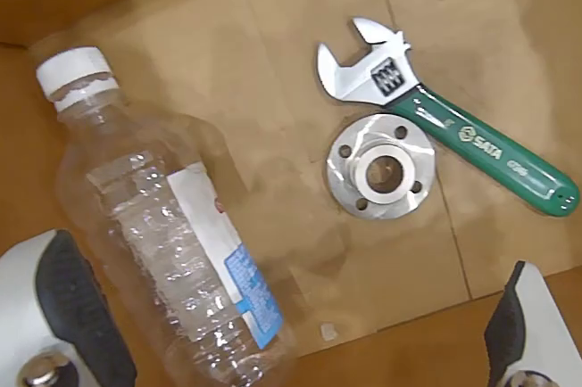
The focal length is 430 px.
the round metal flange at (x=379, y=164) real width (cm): 6
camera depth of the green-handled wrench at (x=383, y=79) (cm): 21
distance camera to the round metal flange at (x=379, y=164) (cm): 23
